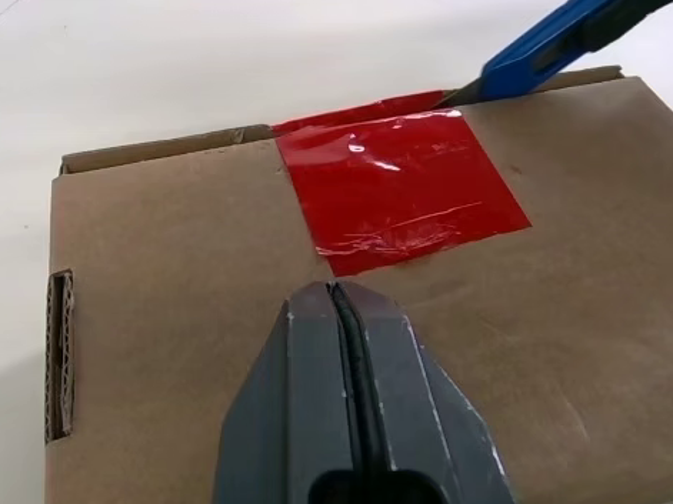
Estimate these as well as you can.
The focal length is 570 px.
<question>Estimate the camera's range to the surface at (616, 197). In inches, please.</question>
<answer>Maybe 5.0 inches.</answer>
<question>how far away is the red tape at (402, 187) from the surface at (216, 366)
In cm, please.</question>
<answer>Looks like 5.7 centimetres.</answer>
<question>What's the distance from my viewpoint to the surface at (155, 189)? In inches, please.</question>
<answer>It's 4.8 inches away.</answer>
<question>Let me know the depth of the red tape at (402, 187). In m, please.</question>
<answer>I'd estimate 0.126 metres.</answer>
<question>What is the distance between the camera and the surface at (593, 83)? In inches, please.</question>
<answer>Approximately 6.0 inches.</answer>
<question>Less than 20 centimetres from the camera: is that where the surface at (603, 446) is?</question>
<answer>yes</answer>
